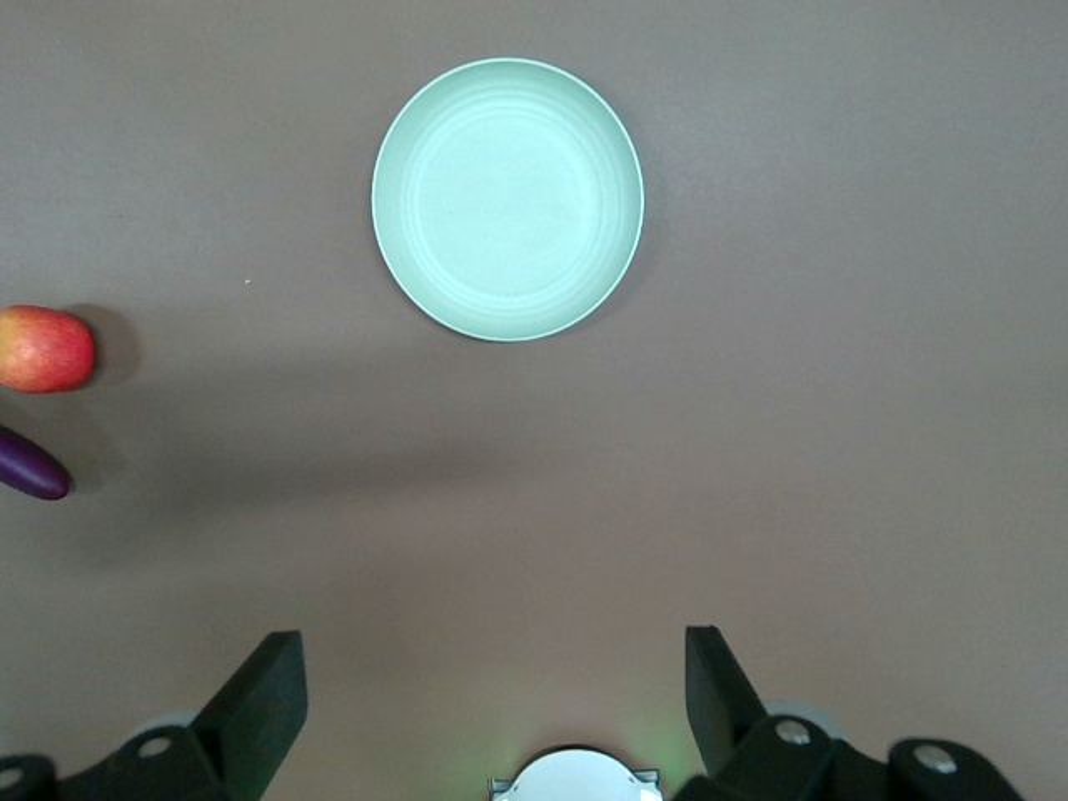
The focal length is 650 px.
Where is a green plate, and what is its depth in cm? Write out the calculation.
Location: (509, 201)
Edges: (508, 59), (508, 339)
Size in pixels = 339 - 59 = 280 px
Actual size ≈ 22.5 cm
Distance from the camera = focal length * actual size / size in pixels = 650 * 22.5 / 280 = 52.2 cm
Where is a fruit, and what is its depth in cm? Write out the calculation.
Location: (45, 346)
Edges: (47, 309), (47, 391)
Size in pixels = 391 - 309 = 82 px
Actual size ≈ 6.9 cm
Distance from the camera = focal length * actual size / size in pixels = 650 * 6.9 / 82 = 54.7 cm
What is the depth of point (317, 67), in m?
0.530
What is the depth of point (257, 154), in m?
0.547
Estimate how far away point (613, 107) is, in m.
0.536
